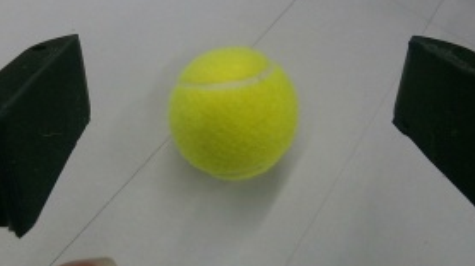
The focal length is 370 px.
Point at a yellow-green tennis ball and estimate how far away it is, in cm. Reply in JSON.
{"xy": [233, 108], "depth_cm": 16.3}
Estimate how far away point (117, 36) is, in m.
0.251
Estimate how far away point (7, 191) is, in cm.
6.8
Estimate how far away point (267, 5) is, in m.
0.280
